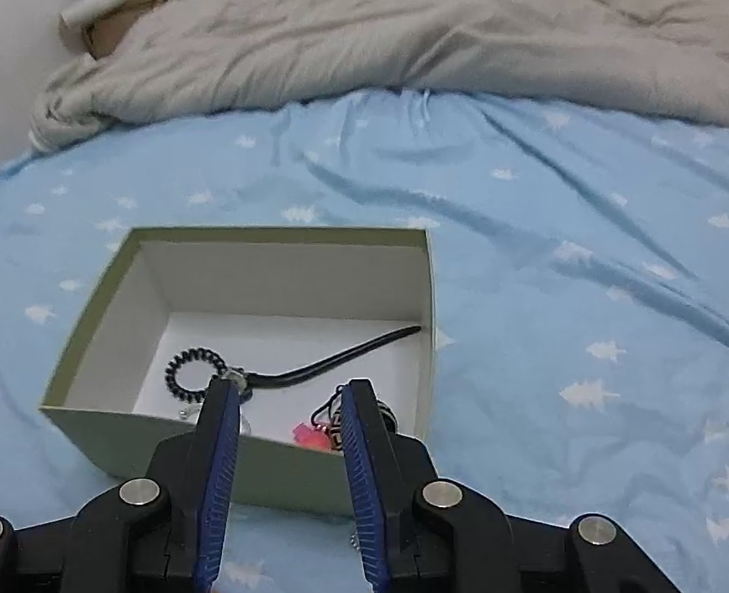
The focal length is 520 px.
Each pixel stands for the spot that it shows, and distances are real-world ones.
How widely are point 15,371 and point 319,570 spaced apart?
35.9 centimetres

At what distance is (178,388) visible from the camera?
41.0cm

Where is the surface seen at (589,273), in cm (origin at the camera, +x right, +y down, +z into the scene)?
(21.5, -1.8, 45.9)

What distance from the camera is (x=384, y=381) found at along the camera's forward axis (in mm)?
412

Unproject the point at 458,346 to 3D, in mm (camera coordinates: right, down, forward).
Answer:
(79, 41, 427)

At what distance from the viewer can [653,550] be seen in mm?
289

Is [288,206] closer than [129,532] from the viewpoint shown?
No

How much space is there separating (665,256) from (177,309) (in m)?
0.486

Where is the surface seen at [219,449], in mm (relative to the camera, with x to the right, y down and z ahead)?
(-27, 30, 95)

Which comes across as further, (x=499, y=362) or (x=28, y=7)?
(x=28, y=7)

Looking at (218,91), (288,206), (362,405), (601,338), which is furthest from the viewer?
(218,91)

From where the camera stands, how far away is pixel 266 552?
31.9 cm

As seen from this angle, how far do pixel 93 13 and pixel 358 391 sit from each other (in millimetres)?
1700

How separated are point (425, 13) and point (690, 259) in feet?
1.675

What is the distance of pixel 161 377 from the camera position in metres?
0.422

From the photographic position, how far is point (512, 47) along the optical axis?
0.650m

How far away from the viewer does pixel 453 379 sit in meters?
0.405

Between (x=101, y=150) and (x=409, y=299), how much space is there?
0.580 meters

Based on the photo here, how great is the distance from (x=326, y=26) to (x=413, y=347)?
0.573 m

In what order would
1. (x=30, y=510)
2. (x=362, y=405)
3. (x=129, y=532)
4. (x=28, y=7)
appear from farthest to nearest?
(x=28, y=7)
(x=30, y=510)
(x=362, y=405)
(x=129, y=532)

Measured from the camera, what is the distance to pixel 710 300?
41.8 cm

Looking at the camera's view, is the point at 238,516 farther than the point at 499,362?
No

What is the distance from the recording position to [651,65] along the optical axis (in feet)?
2.099
